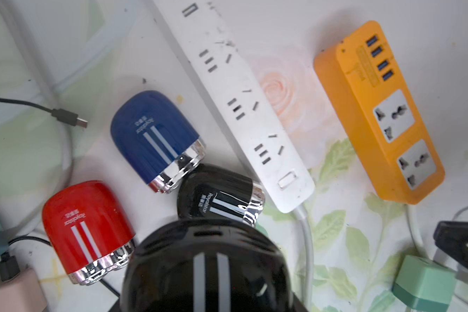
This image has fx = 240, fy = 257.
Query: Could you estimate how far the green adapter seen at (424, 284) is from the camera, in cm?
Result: I'd estimate 23.7 cm.
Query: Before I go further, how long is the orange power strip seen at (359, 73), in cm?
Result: My estimate is 15.7 cm.
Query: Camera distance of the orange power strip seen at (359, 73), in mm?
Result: Depth: 203 mm.
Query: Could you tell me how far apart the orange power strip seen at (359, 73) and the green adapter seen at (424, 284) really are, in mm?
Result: It's about 208 mm.
